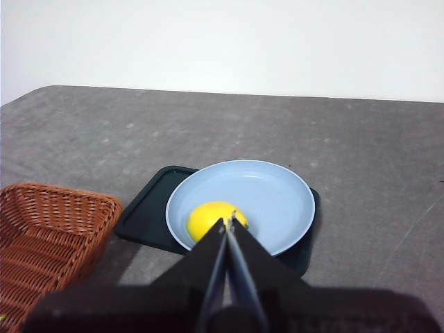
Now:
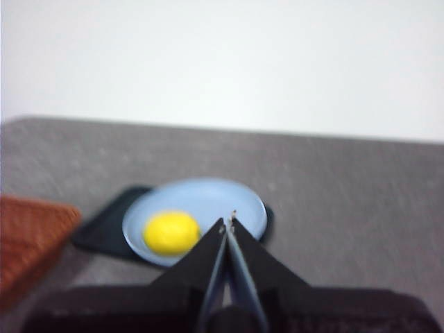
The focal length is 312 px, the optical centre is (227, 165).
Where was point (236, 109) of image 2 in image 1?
[267, 74]
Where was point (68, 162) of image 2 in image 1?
[98, 140]
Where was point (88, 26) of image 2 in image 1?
out of view
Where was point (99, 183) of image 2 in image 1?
[132, 163]
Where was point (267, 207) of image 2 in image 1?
[312, 189]
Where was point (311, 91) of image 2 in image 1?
[354, 51]
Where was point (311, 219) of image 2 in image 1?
[361, 203]
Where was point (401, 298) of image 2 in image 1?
on the gripper
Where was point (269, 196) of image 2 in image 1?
[312, 177]
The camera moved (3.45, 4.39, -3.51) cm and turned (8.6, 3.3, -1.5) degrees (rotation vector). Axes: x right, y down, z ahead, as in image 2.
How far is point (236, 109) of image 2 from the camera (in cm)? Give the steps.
Same point in image 1: (267, 74)
Lens distortion: small
With the camera's turn undone = (267, 74) rotated by (-8.6, -3.3, 1.5) degrees = (250, 124)
Shift in y = 124 − 109 = 15 px
Pixels from centre = 124 − 165 = -41 px
Depth = (focal length × move down − pixels from centre × move ahead) ÷ shift = (312 × 4.39 − (-41) × (-3.51)) ÷ 15 = (1369.68 − 143.91) ÷ 15 = 1225.77 ÷ 15 = 81.7 cm
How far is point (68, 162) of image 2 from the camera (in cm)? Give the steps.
Same point in image 1: (98, 140)
Lens distortion: small
With the camera's turn undone = (98, 140) rotated by (-8.6, -3.3, 1.5) degrees = (77, 183)
Shift in y = 183 − 162 = 21 px
Pixels from centre = 183 − 165 = 18 px
Depth = (focal length × move down − pixels from centre × move ahead) ÷ shift = (312 × 4.39 − 18 × (-3.51)) ÷ 21 = (1369.68 − (-63.18)) ÷ 21 = 1432.86 ÷ 21 = 68.2 cm
